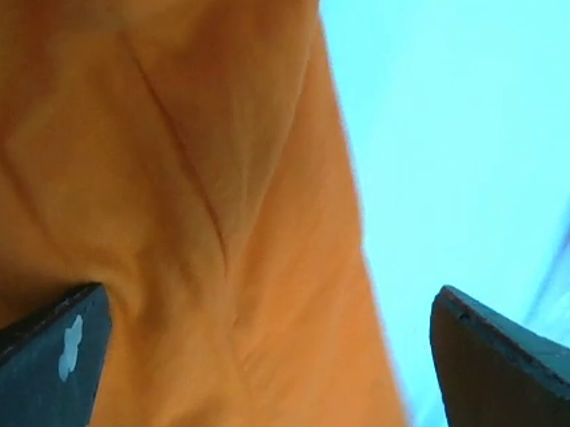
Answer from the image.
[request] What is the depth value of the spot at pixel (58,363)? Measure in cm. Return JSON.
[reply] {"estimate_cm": 11}
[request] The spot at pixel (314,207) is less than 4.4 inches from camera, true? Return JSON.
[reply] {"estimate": false}
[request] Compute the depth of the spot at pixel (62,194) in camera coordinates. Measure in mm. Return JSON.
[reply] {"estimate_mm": 128}
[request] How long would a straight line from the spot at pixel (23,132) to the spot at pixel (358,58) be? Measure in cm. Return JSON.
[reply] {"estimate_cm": 12}
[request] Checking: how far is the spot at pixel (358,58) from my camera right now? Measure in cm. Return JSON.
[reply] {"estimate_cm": 20}
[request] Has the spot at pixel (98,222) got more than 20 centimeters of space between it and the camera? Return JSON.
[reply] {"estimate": false}
